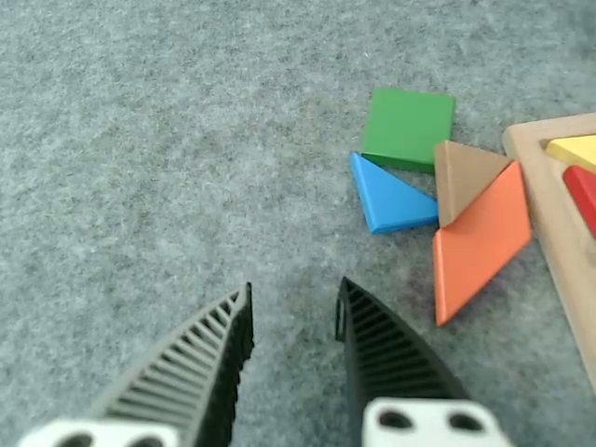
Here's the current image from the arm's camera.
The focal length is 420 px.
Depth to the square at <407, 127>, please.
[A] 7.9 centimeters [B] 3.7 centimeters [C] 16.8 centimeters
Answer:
[C] 16.8 centimeters
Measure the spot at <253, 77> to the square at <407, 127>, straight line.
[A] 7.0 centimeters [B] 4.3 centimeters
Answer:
[A] 7.0 centimeters
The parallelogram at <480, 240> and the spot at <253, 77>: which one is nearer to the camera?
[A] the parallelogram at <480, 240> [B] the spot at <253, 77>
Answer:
[A] the parallelogram at <480, 240>
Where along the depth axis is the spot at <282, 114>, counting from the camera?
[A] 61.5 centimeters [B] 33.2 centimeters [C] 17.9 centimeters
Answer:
[C] 17.9 centimeters
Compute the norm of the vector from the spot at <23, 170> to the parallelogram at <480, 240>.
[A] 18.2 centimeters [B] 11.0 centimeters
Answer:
[A] 18.2 centimeters
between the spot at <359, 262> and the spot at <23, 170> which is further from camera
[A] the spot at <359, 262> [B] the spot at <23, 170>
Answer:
[B] the spot at <23, 170>
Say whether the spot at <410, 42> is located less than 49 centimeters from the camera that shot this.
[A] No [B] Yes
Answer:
[B] Yes
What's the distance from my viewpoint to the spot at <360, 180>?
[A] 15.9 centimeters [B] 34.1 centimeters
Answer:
[A] 15.9 centimeters
